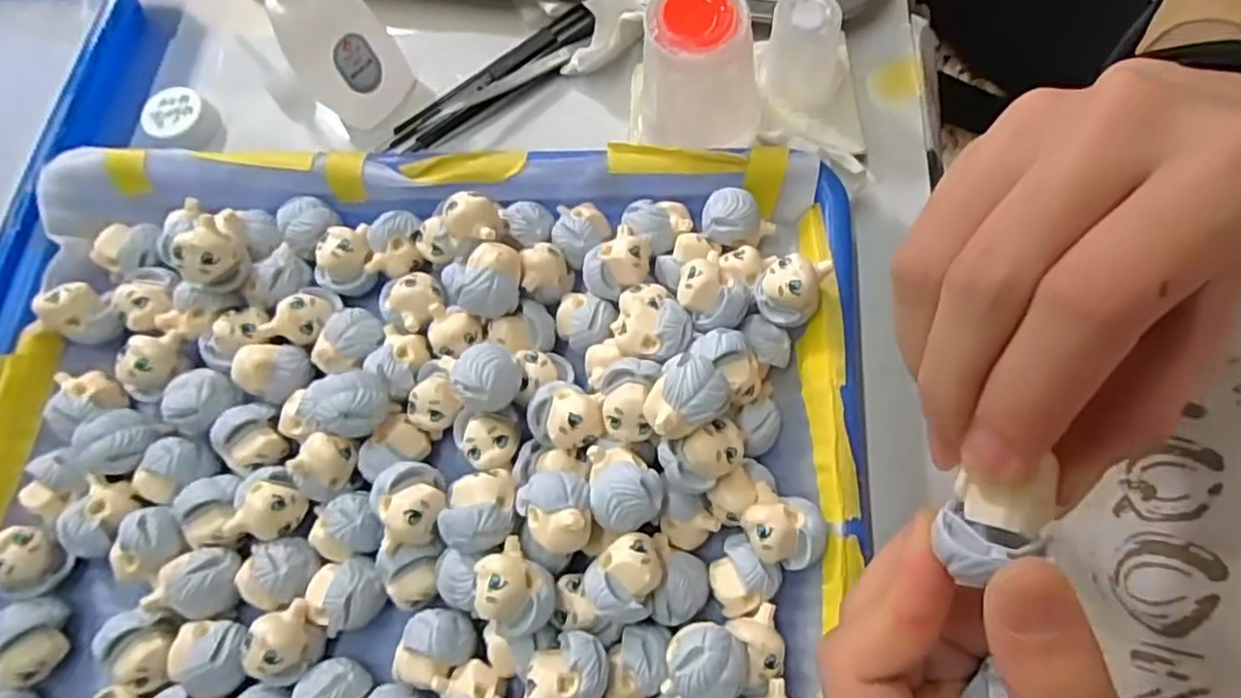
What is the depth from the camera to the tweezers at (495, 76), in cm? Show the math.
Opposite edges: (400, 152), (594, 15)
Actual span parallel to the image plane ≈ 11.3 cm
Apparent span = sqrt((594 - 400)^2 + (152 - 15)^2) = 237 px
Focal length ≈ 680 px
Distance from the camera = focal length * actual span / apparent span = 680 * 11.3 / 237 = 32.4 cm
